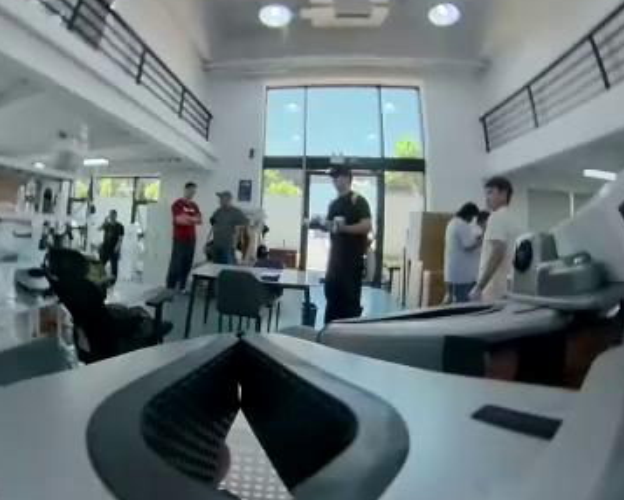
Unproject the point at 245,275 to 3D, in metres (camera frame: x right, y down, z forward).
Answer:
(-0.545, 0.222, 2.193)

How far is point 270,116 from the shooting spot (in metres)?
4.650

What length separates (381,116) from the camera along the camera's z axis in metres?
4.673

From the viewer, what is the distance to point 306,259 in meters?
4.747

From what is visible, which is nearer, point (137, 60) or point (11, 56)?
point (11, 56)

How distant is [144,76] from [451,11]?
4.908 meters

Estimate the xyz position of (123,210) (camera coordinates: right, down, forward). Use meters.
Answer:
(-3.565, -0.663, 4.193)

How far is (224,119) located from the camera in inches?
180.62

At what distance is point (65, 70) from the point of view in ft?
4.578

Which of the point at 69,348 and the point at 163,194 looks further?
the point at 163,194

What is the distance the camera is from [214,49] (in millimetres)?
4184

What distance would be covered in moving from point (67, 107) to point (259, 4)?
3582mm

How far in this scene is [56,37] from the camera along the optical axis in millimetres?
1120

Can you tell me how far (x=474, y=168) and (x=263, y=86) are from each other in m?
4.274

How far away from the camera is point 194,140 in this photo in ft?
12.940

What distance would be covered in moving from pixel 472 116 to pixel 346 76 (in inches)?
98.64

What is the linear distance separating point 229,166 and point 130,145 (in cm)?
186.1

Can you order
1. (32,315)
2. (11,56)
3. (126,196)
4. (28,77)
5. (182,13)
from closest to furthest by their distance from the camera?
1. (11,56)
2. (28,77)
3. (32,315)
4. (182,13)
5. (126,196)

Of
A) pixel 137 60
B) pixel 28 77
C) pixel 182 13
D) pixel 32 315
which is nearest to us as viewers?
pixel 28 77

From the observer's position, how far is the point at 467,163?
4546 mm

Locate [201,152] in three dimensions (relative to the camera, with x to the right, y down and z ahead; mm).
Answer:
(-1946, -1742, 4276)

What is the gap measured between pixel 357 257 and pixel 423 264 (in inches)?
72.85

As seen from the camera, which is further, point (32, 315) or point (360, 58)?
point (360, 58)
